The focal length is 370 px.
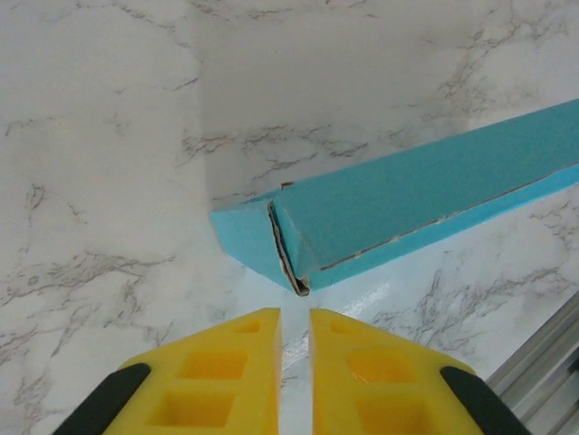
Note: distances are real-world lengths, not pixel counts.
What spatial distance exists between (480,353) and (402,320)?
0.08m

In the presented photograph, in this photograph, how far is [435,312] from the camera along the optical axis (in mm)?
275

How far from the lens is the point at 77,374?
0.659 ft

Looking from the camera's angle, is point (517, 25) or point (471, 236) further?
point (517, 25)

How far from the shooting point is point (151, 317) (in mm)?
213

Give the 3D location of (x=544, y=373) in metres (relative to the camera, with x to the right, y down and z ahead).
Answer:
(0.217, 0.132, 0.311)

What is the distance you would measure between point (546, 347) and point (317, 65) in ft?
0.98

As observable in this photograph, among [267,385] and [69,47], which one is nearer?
[267,385]

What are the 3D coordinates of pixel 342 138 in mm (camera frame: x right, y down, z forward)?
(36, -54, 254)

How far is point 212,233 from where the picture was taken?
22.5 cm

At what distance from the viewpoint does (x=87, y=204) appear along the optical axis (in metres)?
0.20

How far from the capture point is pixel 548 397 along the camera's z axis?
1.025 ft

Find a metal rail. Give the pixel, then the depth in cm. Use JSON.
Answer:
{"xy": [548, 352], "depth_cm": 31.3}

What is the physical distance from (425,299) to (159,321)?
0.18 metres

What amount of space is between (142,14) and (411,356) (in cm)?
23.4

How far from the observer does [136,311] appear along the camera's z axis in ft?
0.69

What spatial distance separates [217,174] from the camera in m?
0.23
